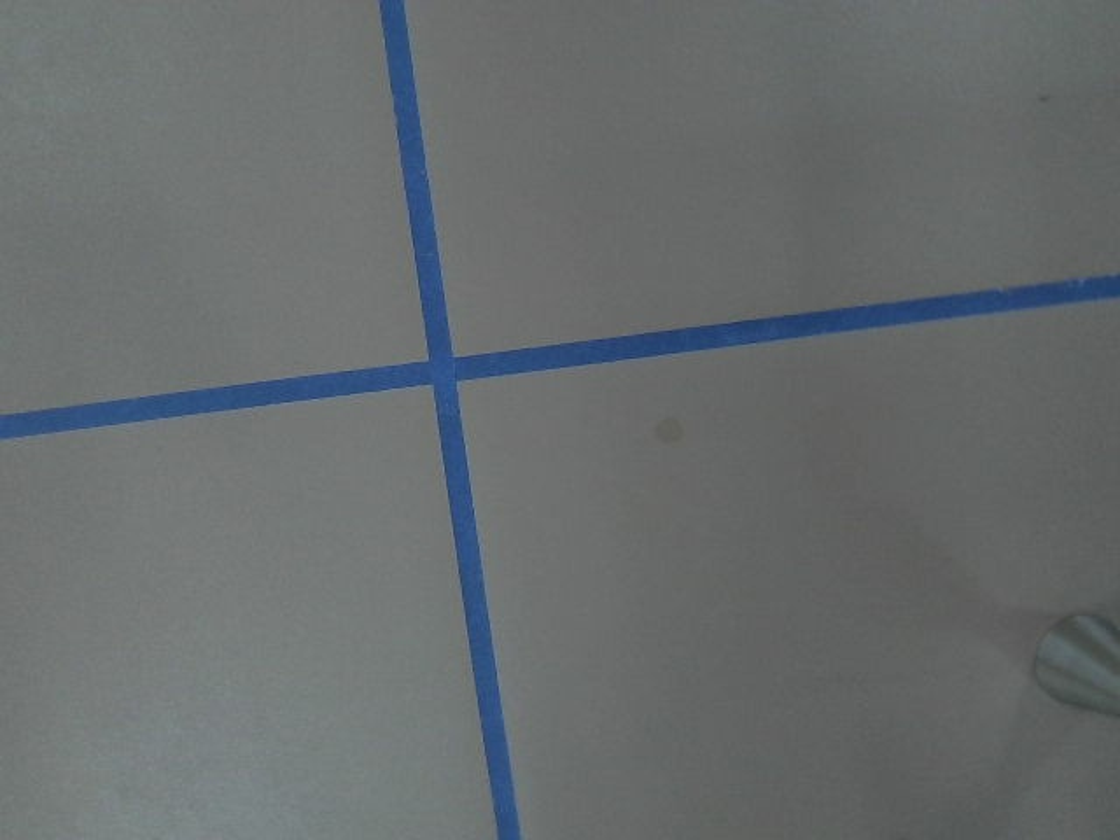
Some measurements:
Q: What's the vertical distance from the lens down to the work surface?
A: It's 34.2 cm up.
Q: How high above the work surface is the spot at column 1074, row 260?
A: It's 0.0 cm up.
